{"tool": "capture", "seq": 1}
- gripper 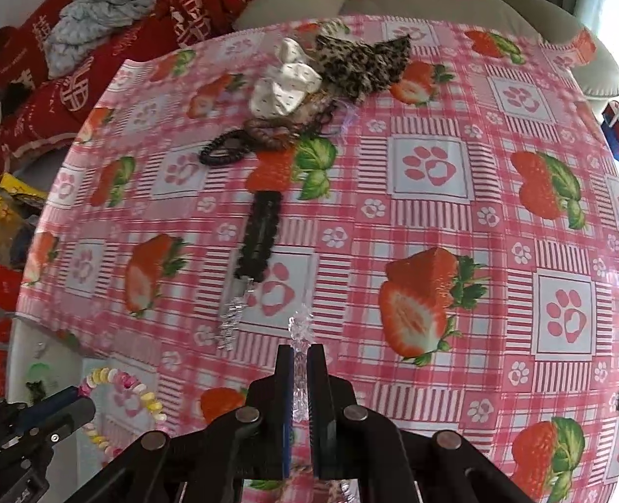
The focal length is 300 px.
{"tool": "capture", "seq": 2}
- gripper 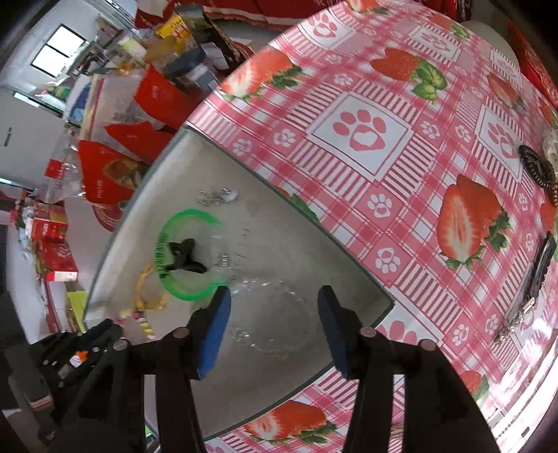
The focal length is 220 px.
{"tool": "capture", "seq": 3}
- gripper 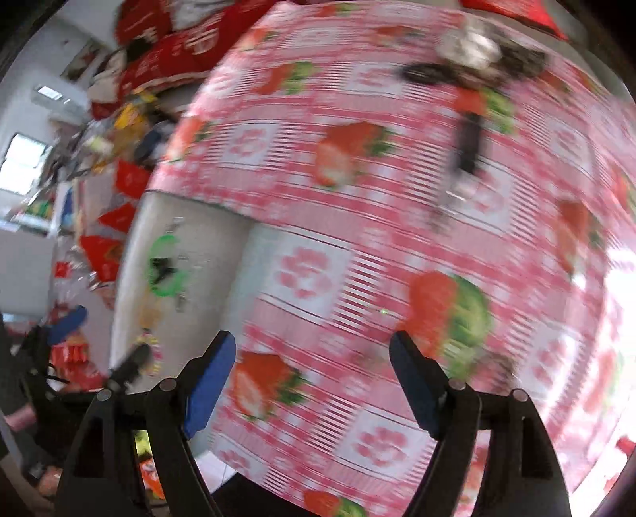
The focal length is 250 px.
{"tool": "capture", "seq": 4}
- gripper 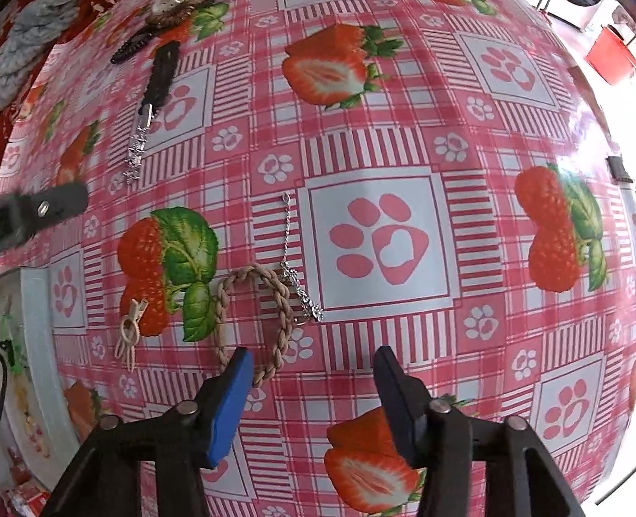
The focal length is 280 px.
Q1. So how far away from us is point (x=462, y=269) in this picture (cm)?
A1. 12.7 cm

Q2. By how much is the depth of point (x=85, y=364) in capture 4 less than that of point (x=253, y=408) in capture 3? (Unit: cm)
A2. 6.3 cm

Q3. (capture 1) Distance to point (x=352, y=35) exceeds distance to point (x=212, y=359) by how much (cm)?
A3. 11.6 cm

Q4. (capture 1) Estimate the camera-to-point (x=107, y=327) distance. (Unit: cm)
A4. 26.6 cm

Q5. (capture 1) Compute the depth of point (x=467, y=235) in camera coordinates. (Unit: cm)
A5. 22.1 cm

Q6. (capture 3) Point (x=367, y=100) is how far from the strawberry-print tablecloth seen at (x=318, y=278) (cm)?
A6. 20.2 cm

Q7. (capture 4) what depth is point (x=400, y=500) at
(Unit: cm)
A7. 11.4 cm

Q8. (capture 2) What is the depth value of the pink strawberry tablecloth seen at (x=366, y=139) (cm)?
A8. 15.3 cm

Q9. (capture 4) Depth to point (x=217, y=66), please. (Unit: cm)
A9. 16.4 cm

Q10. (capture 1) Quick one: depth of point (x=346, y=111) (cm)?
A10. 28.8 cm

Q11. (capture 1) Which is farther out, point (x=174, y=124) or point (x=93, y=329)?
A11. point (x=174, y=124)

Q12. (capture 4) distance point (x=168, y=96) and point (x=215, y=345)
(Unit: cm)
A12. 18.8 cm

